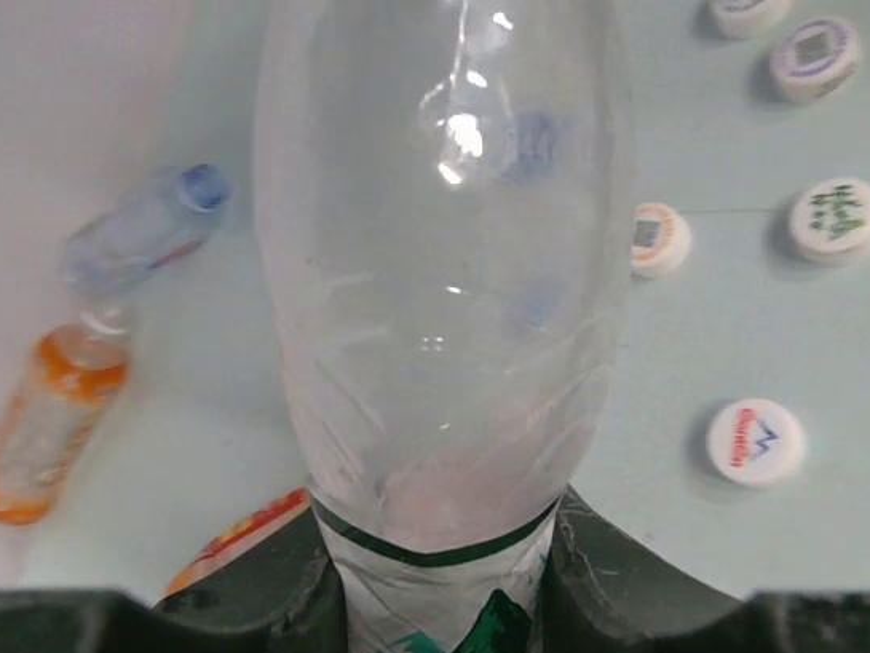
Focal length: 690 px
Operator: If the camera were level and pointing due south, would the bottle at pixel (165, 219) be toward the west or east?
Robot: east
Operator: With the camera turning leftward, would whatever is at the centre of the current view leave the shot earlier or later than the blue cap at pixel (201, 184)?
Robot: earlier
